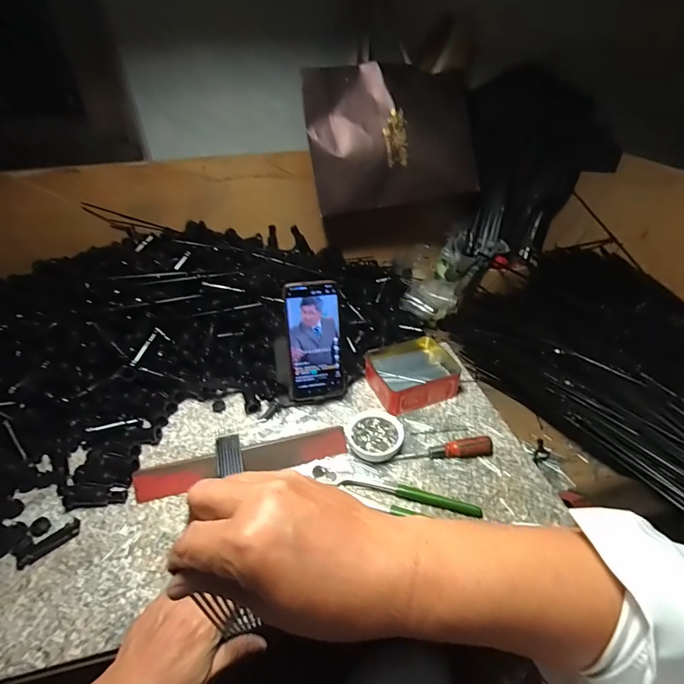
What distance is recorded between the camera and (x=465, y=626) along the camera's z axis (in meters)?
0.171

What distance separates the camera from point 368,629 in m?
0.172

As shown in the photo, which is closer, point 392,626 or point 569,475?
point 392,626

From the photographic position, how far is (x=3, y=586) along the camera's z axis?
0.405 meters

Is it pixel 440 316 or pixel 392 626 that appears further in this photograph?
pixel 440 316

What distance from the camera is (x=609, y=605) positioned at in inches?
6.74

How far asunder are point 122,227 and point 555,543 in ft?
2.591

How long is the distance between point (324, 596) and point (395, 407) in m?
0.414

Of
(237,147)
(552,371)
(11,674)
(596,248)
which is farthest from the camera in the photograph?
(237,147)

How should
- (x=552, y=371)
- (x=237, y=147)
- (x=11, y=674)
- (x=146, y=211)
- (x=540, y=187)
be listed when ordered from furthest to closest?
(x=237, y=147), (x=540, y=187), (x=146, y=211), (x=552, y=371), (x=11, y=674)

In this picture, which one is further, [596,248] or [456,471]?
[596,248]

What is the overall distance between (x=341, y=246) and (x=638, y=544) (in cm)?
73.3

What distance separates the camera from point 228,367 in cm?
63.9

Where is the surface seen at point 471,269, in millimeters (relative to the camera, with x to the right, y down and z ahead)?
(246, -137, 759)

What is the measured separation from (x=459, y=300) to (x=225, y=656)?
68.5cm

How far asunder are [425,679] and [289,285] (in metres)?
0.517

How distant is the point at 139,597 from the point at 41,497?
207mm

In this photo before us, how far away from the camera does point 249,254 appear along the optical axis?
0.693 meters

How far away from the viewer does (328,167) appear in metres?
0.663

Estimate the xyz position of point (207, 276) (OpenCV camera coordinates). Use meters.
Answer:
(-0.220, -0.108, 0.659)

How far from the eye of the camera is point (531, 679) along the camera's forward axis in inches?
28.42

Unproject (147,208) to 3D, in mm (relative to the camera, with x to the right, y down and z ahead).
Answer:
(-332, -227, 690)

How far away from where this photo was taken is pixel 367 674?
484 mm
